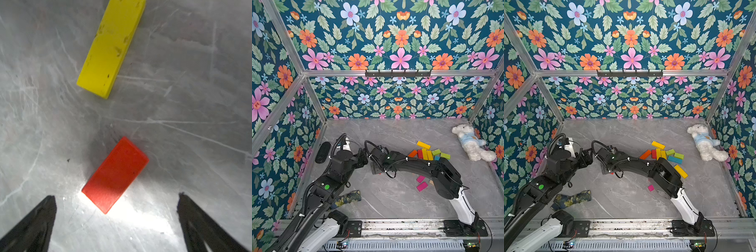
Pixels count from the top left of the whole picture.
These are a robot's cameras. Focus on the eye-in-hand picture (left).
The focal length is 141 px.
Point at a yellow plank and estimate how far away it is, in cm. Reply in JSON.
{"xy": [110, 46], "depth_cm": 12.3}
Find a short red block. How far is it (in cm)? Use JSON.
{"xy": [115, 174], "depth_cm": 12.1}
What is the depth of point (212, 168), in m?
0.128
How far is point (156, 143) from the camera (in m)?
0.132
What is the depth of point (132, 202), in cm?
13.4
